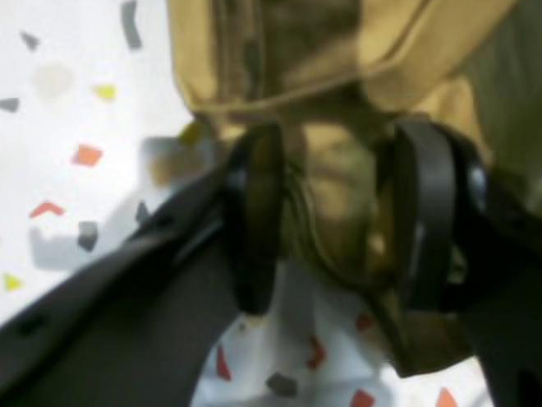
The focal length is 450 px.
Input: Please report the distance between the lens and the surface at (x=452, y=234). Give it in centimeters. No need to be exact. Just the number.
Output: 8
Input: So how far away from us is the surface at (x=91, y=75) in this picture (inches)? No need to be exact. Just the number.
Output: 6
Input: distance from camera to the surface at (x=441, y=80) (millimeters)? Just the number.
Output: 118
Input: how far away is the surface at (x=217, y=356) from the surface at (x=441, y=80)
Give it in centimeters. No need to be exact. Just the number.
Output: 11
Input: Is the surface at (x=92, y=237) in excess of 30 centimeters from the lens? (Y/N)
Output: N
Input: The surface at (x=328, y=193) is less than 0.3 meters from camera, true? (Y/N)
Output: Y
